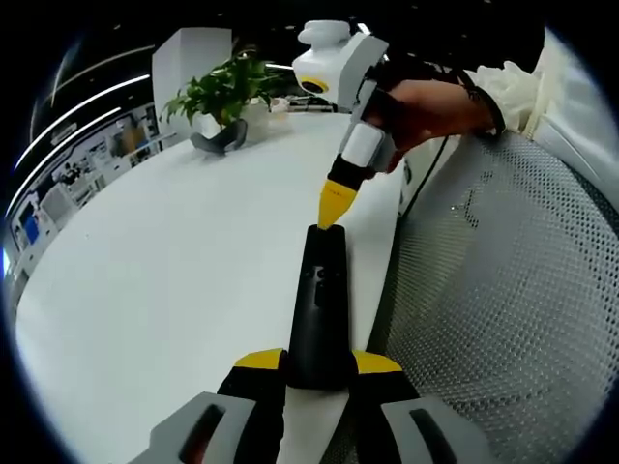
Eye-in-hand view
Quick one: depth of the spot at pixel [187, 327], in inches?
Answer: 5.3 in, roughly.
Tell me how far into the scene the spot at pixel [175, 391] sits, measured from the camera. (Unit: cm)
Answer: Roughly 9.2 cm.
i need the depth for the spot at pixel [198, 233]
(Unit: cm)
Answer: About 22.2 cm.
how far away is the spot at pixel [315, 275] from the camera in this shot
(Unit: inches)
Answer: Maybe 5.5 in.
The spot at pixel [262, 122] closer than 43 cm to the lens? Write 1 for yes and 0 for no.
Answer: 0
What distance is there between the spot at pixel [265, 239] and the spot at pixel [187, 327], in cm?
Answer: About 12.0 cm.
